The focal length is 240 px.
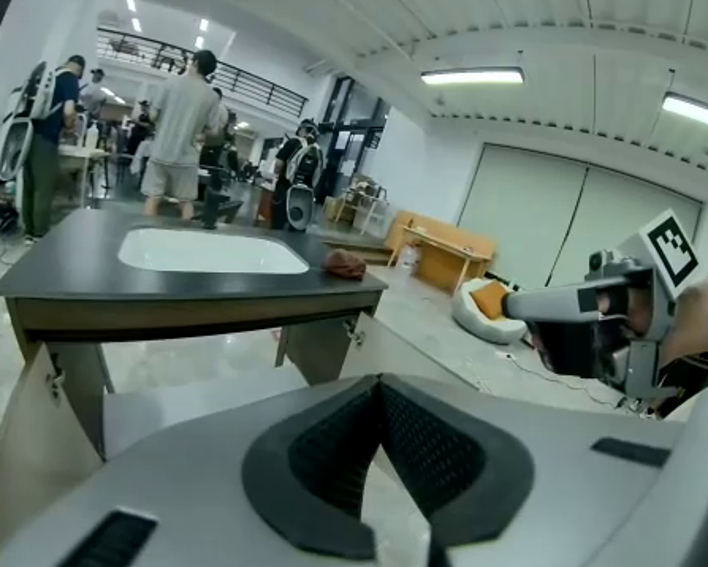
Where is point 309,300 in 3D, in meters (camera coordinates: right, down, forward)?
(-0.099, 0.038, 0.538)

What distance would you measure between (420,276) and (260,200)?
260.6 cm

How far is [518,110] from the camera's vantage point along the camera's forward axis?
2.352 meters

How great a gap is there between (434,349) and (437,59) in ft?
10.314

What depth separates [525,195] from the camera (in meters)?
2.885

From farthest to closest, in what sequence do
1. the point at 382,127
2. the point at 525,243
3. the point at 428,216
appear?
1. the point at 382,127
2. the point at 428,216
3. the point at 525,243

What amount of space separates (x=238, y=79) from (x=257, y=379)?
6.928 metres

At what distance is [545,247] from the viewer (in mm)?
2743

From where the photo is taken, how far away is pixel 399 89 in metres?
3.035

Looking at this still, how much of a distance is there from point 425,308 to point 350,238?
1863mm

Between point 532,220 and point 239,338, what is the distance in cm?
376.8

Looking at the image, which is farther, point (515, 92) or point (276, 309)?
point (515, 92)

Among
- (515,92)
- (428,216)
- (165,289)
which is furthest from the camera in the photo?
(428,216)

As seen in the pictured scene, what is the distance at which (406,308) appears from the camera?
2568 millimetres

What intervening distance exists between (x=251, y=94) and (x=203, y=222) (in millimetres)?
6629

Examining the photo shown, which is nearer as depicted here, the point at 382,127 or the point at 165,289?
the point at 165,289

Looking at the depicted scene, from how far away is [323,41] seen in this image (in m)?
2.162

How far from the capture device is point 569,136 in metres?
2.240

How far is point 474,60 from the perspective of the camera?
1.743 m

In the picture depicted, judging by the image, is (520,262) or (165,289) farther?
(520,262)

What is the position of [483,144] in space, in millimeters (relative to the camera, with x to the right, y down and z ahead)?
(2134, -2279, 3234)

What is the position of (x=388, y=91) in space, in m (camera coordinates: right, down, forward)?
(0.490, -2.959, 2.990)

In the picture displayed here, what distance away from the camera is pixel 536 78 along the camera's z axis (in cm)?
156.0
